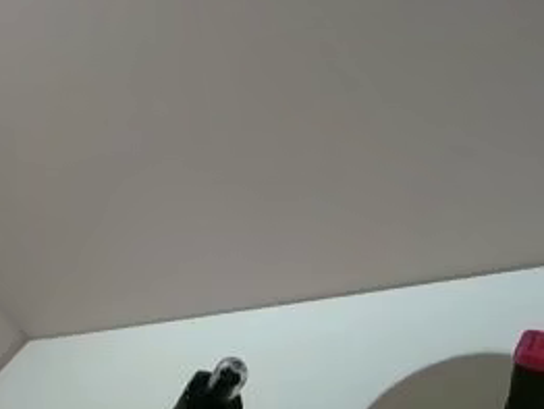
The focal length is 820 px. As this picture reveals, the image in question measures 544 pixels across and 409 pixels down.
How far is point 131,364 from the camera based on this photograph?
0.743 meters

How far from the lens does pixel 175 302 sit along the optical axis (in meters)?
0.791

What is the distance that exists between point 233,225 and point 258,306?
0.291 ft

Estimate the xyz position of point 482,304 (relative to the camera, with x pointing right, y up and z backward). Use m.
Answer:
(0.136, -0.066, -0.554)

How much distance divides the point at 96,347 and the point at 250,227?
0.255 meters

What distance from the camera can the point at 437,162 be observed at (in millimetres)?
544

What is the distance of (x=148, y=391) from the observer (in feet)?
2.244

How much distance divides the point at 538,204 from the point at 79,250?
451mm

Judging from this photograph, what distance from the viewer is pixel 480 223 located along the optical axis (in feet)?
1.817

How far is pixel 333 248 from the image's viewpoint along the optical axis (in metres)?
0.639

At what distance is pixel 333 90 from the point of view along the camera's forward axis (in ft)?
1.805

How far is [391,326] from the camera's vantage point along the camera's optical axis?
1.929 feet

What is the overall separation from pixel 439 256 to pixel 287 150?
5.13 inches

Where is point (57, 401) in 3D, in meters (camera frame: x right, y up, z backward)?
(-0.208, -0.192, -0.769)

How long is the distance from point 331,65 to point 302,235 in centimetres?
15.7

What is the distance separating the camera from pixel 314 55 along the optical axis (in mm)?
540

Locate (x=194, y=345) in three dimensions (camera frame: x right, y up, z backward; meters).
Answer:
(-0.069, -0.124, -0.709)
